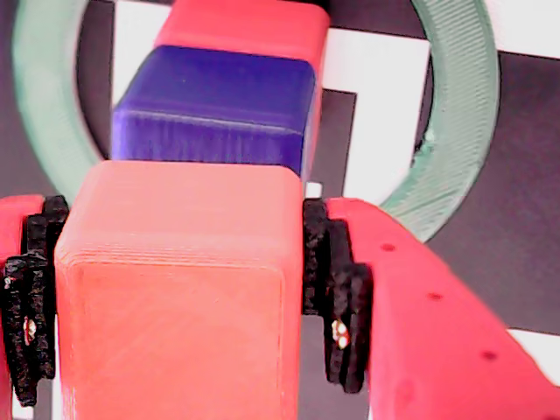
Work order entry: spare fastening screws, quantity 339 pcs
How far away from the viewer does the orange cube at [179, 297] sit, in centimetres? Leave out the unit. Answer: 10.2
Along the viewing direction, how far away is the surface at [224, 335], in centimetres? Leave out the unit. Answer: 10.5
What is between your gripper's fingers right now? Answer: A pinkish-red block
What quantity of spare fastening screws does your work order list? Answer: 339 pcs
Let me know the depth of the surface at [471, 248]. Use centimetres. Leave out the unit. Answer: 21.2
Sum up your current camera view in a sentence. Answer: A gripper with red fingers has a pinkish-red block between its black pads, with a blue block and another red block beyond it inside a green ring on a black and white surface.
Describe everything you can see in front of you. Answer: A pinkish-red block sits between two red gripper fingers with black pads. Just beyond it are a dark blue block and another red block, with a pale green ring around that area. The surface underneath has a black and white pattern.
